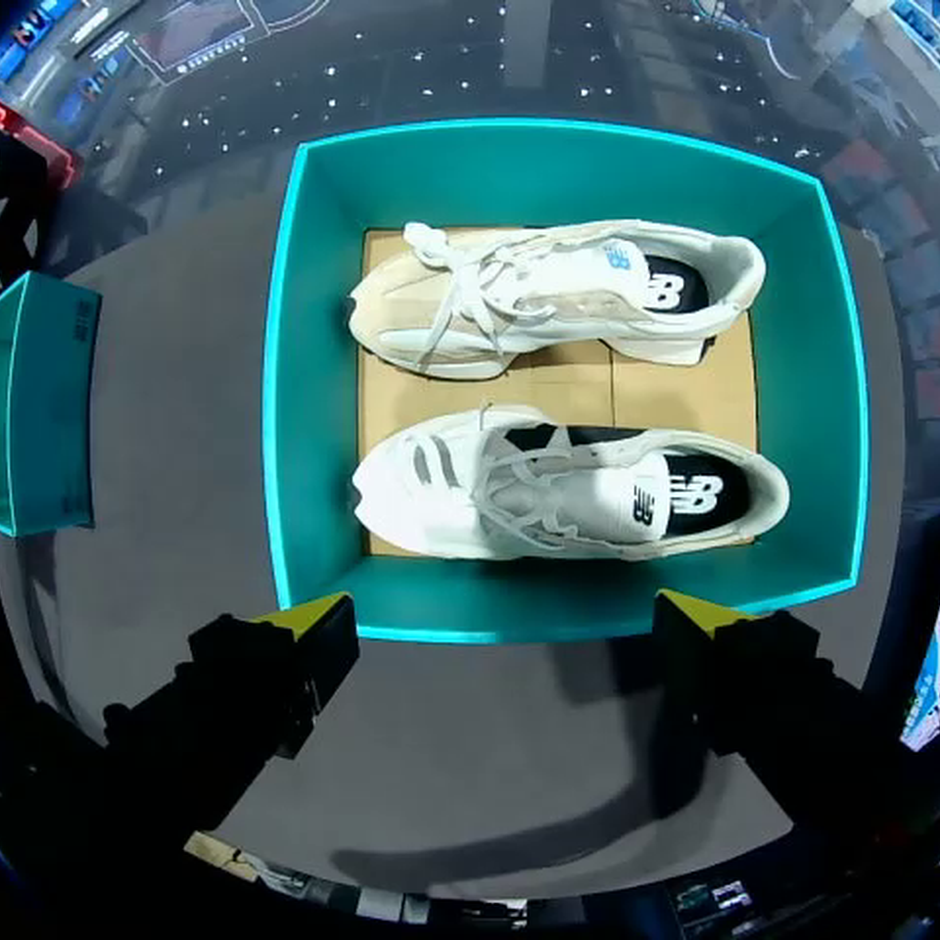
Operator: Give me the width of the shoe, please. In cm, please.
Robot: 7.9 centimeters.
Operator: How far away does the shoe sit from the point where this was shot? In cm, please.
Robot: 23.6 centimeters.
